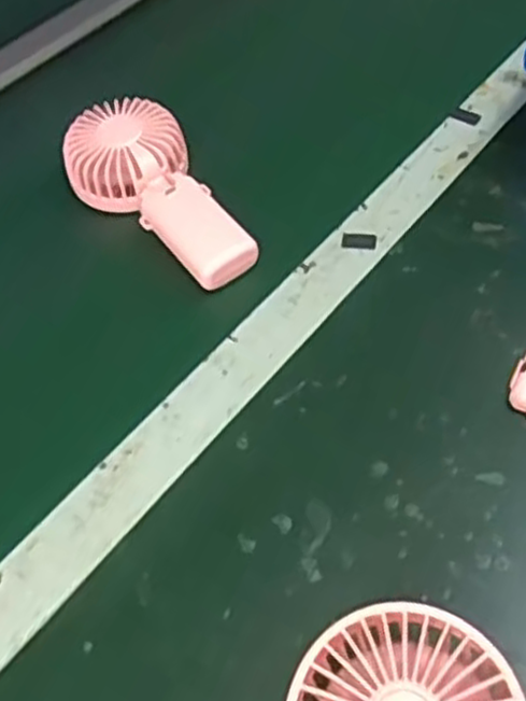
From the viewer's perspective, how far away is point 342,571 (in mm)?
389

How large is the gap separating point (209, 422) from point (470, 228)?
0.681 feet

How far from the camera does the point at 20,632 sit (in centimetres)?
39.7

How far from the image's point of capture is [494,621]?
0.37 metres

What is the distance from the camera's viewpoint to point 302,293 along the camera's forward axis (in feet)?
1.62

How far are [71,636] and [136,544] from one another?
1.91 inches

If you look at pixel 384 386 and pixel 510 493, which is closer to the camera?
pixel 510 493

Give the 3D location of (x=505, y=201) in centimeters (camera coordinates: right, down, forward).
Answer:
(15.8, -9.7, 50.8)

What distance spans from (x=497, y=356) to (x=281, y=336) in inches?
4.88

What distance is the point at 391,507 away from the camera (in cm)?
40.3

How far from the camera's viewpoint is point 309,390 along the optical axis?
1.473ft

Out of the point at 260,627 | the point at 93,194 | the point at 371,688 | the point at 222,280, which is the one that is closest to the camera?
the point at 371,688

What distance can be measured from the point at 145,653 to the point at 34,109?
1.741 ft

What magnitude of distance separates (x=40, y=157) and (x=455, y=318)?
0.39 meters

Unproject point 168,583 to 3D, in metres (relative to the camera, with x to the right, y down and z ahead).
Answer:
(-0.045, 0.108, 0.399)

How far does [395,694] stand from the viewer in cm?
31.5

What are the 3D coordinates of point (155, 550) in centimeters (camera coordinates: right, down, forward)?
(-5.2, 9.6, 40.9)

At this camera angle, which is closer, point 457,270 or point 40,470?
point 457,270

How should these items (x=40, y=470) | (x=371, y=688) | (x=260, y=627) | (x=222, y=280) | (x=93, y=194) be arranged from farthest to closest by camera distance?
1. (x=40, y=470)
2. (x=93, y=194)
3. (x=222, y=280)
4. (x=260, y=627)
5. (x=371, y=688)

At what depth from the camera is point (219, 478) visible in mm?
424

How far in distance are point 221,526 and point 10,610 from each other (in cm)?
10.6

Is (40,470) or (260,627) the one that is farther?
(40,470)

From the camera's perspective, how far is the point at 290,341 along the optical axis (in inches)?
18.57
